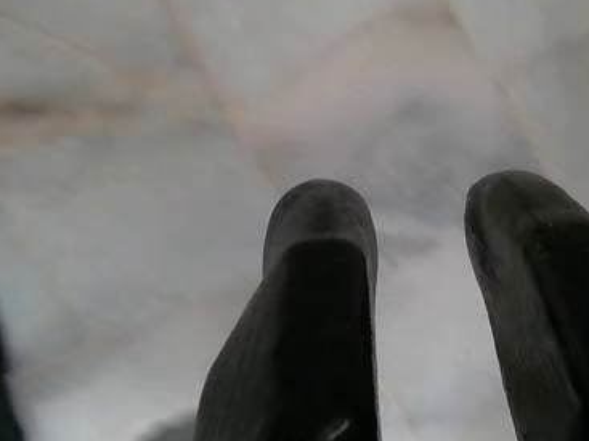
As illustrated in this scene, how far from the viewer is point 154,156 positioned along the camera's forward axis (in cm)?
65.2

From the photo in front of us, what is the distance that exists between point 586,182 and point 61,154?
1.737 ft

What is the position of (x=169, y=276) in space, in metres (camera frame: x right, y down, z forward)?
(-0.120, 0.054, 0.645)

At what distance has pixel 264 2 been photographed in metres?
0.660

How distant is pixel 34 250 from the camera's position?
25.56 inches

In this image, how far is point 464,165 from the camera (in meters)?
0.647

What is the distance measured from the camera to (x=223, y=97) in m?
0.657

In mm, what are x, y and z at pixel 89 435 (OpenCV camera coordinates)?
(-193, 204, 645)

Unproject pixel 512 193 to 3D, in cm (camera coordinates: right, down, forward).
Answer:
(3.0, -0.4, 8.6)

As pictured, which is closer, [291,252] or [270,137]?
[291,252]

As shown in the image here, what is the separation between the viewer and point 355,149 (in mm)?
652

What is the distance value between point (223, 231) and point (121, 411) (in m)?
0.196

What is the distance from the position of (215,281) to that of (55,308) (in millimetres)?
156

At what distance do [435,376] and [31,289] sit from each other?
15.82 inches

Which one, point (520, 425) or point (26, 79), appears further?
point (26, 79)

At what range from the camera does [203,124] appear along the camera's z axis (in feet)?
2.154

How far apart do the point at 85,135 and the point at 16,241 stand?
121 millimetres

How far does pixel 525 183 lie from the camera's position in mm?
88

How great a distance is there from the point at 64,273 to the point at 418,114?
38.3 centimetres

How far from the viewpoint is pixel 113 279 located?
25.46 inches

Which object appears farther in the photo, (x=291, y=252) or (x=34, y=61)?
(x=34, y=61)
